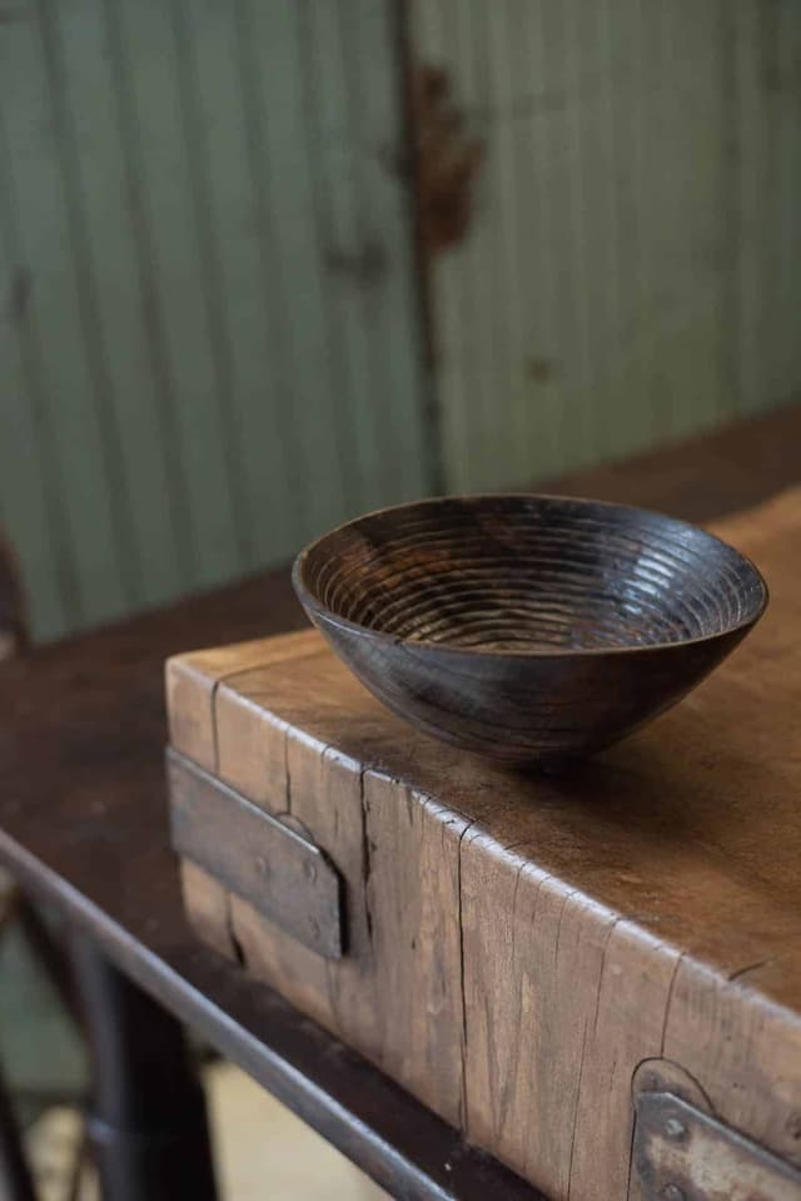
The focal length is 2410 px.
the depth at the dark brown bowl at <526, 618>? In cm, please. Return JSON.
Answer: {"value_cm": 128.4}
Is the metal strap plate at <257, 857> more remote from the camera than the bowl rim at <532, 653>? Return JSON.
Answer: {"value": true}
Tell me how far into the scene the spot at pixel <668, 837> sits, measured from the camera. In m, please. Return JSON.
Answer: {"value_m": 1.159}
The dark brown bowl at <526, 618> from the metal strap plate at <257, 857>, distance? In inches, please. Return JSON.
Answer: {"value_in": 7.8}
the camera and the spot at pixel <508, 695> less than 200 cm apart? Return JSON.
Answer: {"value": true}
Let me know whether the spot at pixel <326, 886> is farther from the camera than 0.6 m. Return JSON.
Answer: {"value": true}
